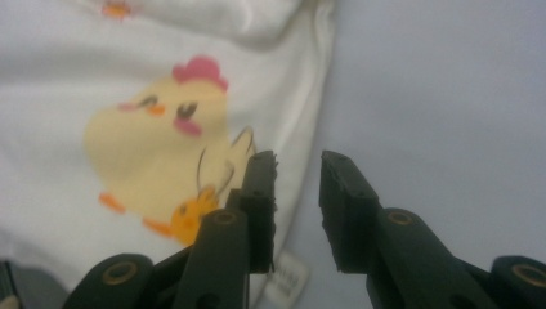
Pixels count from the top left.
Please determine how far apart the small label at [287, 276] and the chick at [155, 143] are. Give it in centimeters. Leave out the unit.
10.7
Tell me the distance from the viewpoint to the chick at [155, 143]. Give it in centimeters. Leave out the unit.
16.4
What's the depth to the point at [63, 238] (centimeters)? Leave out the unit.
15.6
